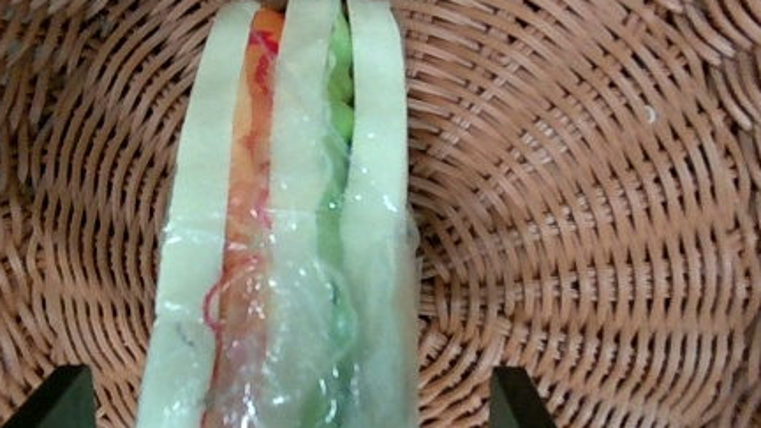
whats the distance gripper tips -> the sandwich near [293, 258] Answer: 1.8 inches
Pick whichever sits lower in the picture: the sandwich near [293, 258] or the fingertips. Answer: the fingertips
